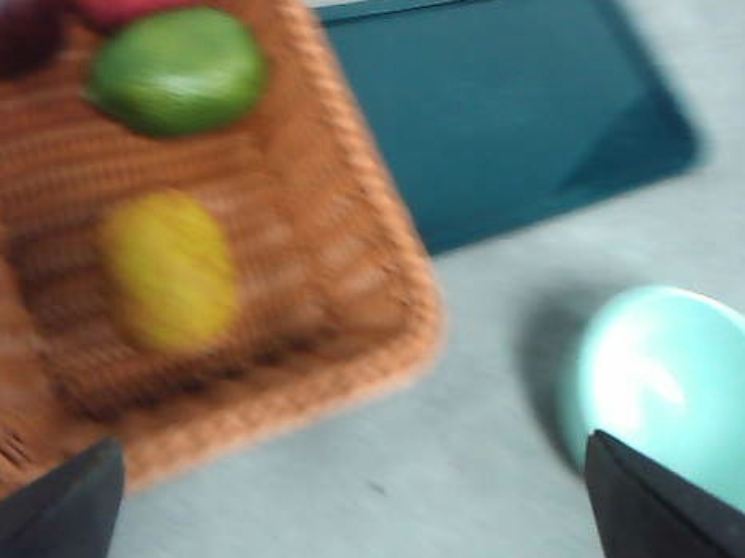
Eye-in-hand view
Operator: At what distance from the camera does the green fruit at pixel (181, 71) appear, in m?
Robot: It's roughly 0.327 m from the lens.
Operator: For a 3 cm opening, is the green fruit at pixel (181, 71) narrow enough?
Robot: nope
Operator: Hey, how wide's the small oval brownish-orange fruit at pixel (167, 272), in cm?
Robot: Approximately 5.0 cm.
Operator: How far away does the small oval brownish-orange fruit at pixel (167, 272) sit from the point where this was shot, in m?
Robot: Somewhere near 0.294 m.
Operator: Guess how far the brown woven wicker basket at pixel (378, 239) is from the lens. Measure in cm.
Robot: I'd estimate 32.7 cm.
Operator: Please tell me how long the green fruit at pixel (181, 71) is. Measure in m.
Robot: Roughly 0.081 m at its longest.
